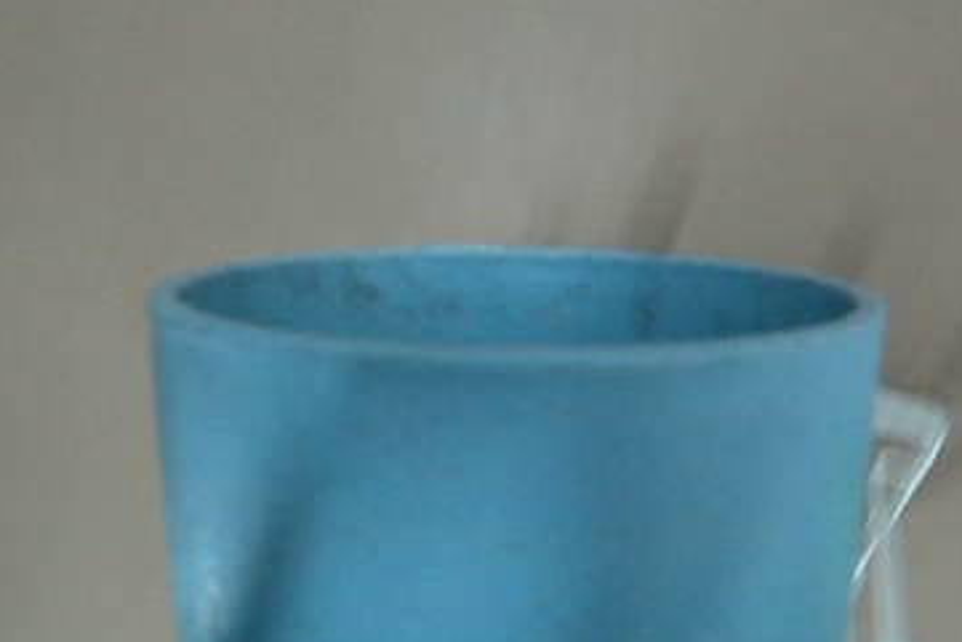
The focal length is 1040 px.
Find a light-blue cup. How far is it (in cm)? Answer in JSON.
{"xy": [512, 507], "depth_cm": 9.1}
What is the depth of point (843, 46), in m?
0.416
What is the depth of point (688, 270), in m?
0.158
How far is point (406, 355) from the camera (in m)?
0.086
